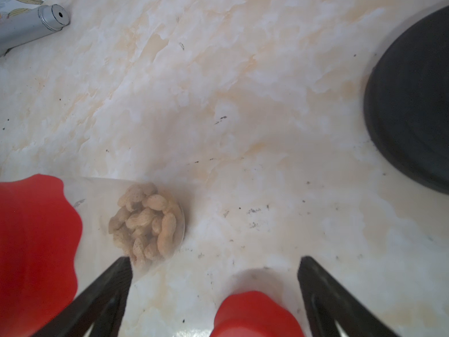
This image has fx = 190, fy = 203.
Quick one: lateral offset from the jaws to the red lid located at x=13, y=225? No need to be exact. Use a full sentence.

Relative to the jaws, the side-to-side position of the red lid located at x=13, y=225 is 8 cm left.

